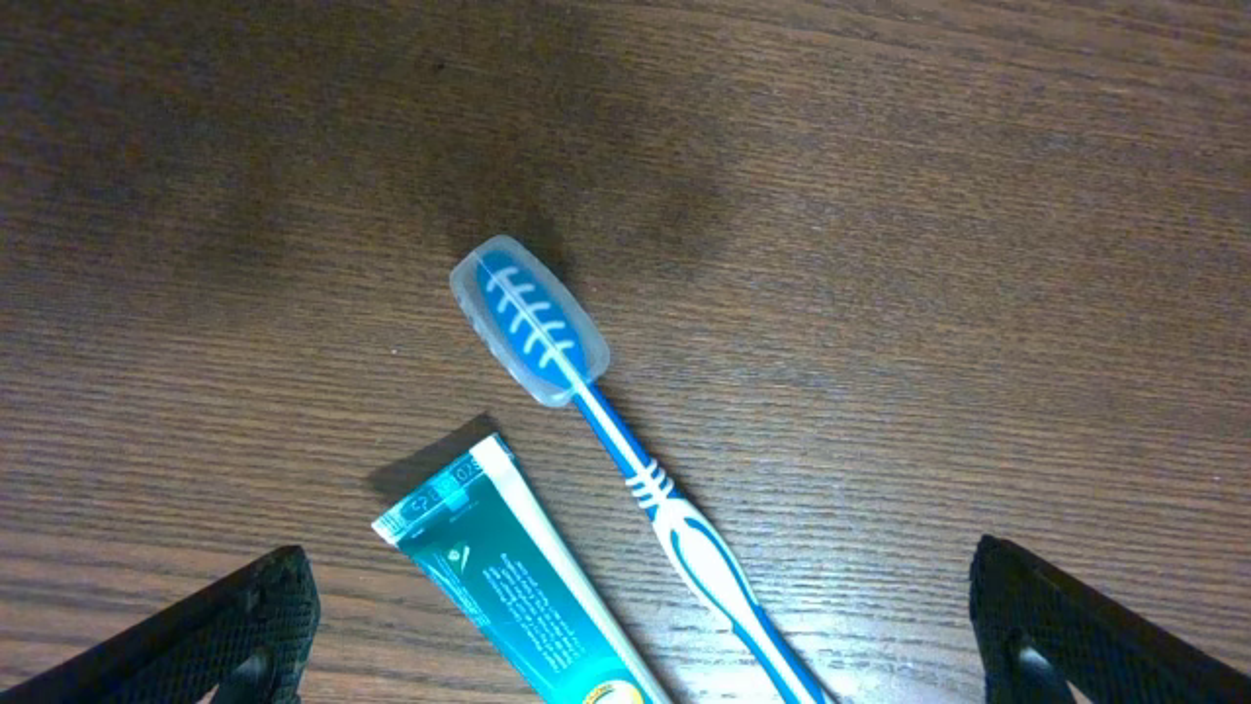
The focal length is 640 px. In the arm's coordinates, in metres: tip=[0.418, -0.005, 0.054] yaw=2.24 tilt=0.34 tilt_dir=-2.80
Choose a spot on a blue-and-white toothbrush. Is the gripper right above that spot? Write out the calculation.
Blue-and-white toothbrush: at (528, 315)
Going straight down, the gripper lands at: (591, 465)
Gap right in the image ≈ -0.014 m
Gap up in the image ≈ 0.038 m
Image right, in the arm's axes = (cos(yaw), sin(yaw)) = (cos(2.24), sin(2.24)) = (-0.620, 0.784)
Image up, in the arm's axes = (-sin(yaw), cos(yaw)) = (-0.784, -0.620)
Move = gap right × image right + gap up × image up = -0.014 × (-0.620, 0.784) + 0.038 × (-0.784, -0.620) = (-0.021, -0.035) m
New position = tip + move = (0.418, -0.005) + (-0.021, -0.035) = (0.397, -0.040) m
Distance to move = √((-0.021)² + (-0.035)²) = 0.041 m
Lined up (within 0.02 m)? 0.041 ≥ 0.02, so no
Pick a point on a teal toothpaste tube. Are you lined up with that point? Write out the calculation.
Teal toothpaste tube: at (472, 528)
Going straight down, the gripper lands at: (591, 465)
Gap right in the image ≈ -0.028 m
Gap up in the image ≈ -0.011 m
Image right, in the arm's axes = (cos(yaw), sin(yaw)) = (cos(2.24), sin(2.24)) = (-0.620, 0.784)
Image up, in the arm's axes = (-sin(yaw), cos(yaw)) = (-0.784, -0.620)
Move = gap right × image right + gap up × image up = -0.028 × (-0.620, 0.784) + (-0.011) × (-0.784, -0.620) = (0.026, -0.015) m
New position = tip + move = (0.418, -0.005) + (0.026, -0.015) = (0.444, -0.020) m
Distance to move = √(0.026² + (-0.015)²) = 0.030 m
Lined up (within 0.02 m)? 0.030 ≥ 0.02, so no
